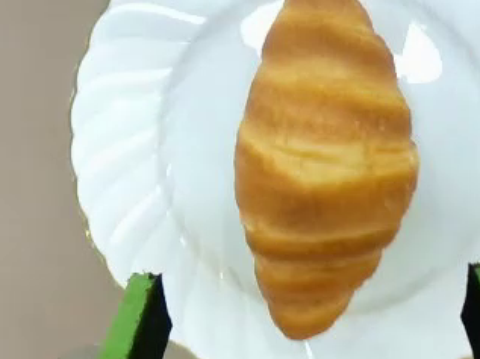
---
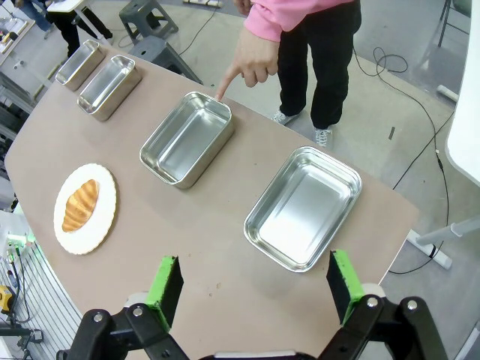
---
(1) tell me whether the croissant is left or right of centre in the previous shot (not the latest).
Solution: right
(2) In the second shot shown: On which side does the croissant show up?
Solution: left
